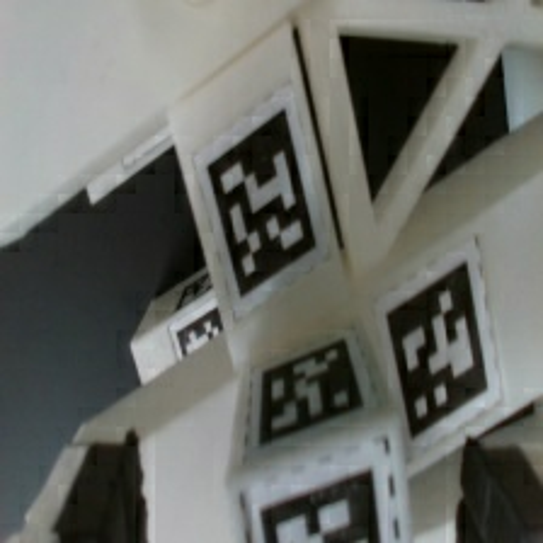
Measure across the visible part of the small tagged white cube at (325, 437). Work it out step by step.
Real span ≈ 3.0 cm
Edge pixels: (236, 437), (398, 437)
Apparent span = 398 - 236 = 162 px
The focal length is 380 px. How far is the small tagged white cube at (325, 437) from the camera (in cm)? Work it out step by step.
Distance = focal length * real span / apparent span = 380 * 3.0 / 162 = 7.0 cm
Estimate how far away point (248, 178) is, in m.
0.09
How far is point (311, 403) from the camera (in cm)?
7.5
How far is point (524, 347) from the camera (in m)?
0.09
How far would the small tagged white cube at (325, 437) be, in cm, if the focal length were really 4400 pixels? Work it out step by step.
Distance = focal length * real span / apparent span = 4400 * 3.0 / 162 = 81.5 cm
